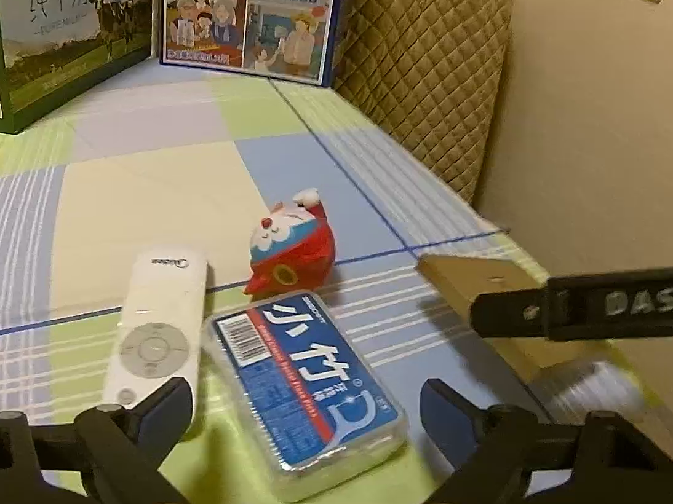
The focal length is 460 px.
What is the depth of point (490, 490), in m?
0.066
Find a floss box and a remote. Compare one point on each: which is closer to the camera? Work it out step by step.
Floss box: pixel (314, 393), depth ≈ 16.9 cm
Remote: pixel (157, 338), depth ≈ 20.1 cm
Compare the depths: 16.9 < 20.1
Closer: floss box
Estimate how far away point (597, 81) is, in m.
0.611
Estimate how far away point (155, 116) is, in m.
0.411
